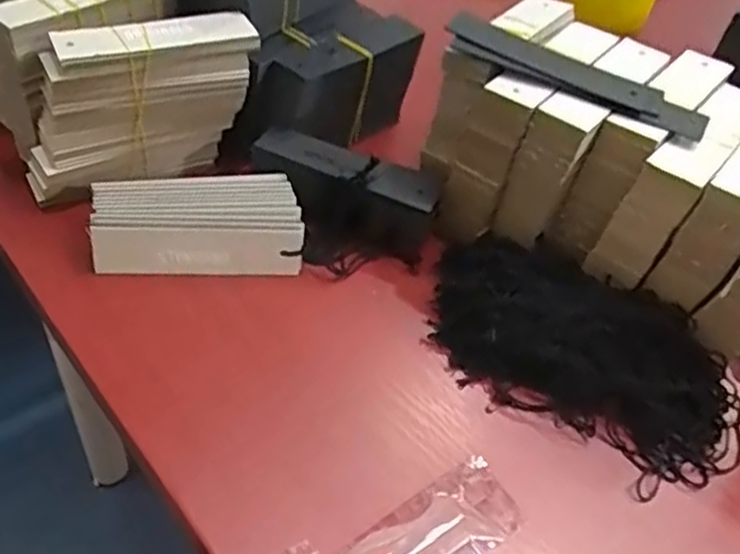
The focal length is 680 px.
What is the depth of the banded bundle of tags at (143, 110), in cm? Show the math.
Edges: (42, 101), (245, 100)
Physical size ≈ 13.3 cm
Size in pixels = sqrt((245 - 42)^2 + (101 - 100)^2) = 203 px
Depth = focal length * physical size / size in pixels = 680 * 13.3 / 203 = 44.6 cm
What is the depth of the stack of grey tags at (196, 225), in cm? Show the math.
Edges: (88, 225), (305, 225)
Physical size ≈ 13.6 cm
Size in pixels = 305 - 88 = 217 px
Depth = focal length * physical size / size in pixels = 680 * 13.6 / 217 = 42.6 cm
